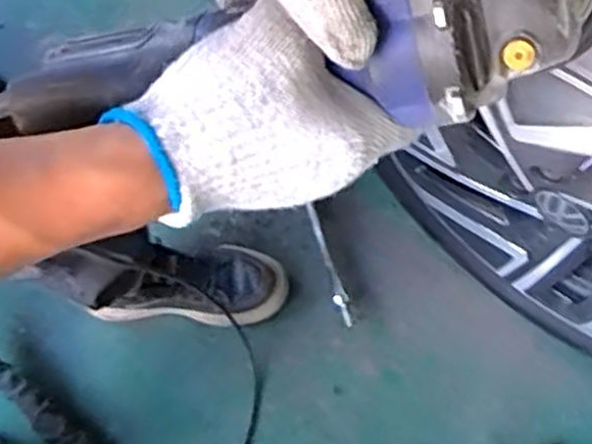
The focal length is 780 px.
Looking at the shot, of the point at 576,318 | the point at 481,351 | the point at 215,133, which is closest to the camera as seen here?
the point at 215,133

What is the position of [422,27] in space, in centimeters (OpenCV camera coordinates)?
(5.2, -8.1, 31.9)

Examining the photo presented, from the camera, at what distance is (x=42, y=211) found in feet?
1.016

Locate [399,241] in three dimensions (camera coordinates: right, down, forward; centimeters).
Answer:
(14.5, 2.7, 107.7)

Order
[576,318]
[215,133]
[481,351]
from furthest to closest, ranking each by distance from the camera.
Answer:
[481,351]
[576,318]
[215,133]

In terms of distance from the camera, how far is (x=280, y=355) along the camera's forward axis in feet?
3.434

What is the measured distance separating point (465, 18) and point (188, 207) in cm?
13.8

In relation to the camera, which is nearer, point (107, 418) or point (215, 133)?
point (215, 133)

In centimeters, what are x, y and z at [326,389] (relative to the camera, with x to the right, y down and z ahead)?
(4.1, 21.5, 101.5)

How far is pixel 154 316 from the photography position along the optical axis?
42.79 inches

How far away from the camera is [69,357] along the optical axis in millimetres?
1077

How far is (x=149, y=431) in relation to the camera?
1.027 meters

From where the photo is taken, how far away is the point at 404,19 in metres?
0.321

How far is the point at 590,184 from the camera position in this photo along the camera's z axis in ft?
2.128

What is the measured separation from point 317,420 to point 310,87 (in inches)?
29.11

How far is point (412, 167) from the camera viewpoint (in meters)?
0.892

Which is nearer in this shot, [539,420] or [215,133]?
[215,133]

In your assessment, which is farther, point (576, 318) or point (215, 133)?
point (576, 318)

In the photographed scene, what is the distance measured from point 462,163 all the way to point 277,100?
1.618 ft

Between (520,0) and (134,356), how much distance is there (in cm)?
85.1

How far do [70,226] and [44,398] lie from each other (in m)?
0.798

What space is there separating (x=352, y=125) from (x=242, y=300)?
0.692 meters

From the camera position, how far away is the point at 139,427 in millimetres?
1031
